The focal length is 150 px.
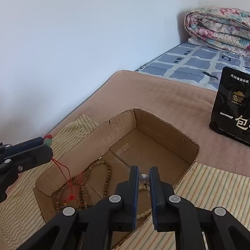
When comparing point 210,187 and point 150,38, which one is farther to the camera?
point 150,38

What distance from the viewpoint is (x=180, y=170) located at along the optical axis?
247 millimetres

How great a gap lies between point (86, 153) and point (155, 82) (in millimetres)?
332

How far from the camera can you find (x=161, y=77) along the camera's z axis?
21.32 inches

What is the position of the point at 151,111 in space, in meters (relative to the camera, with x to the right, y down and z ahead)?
(0.070, -0.037, 0.390)

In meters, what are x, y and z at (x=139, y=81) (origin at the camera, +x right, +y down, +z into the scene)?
(0.049, -0.152, 0.500)

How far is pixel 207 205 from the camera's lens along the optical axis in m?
0.192

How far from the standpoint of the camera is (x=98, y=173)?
27.8 centimetres

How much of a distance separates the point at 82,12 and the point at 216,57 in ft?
2.302

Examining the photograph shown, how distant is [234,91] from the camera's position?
23.1 cm

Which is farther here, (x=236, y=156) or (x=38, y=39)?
(x=38, y=39)

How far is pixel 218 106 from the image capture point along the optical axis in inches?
10.29

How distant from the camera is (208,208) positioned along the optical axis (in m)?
0.188

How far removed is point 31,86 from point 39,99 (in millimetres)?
49

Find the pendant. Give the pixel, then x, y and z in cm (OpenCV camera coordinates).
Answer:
(48,140), at (-8.2, 1.6, 14.4)

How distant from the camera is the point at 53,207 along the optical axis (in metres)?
0.221

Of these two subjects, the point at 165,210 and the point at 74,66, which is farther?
the point at 74,66

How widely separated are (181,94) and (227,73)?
0.627ft
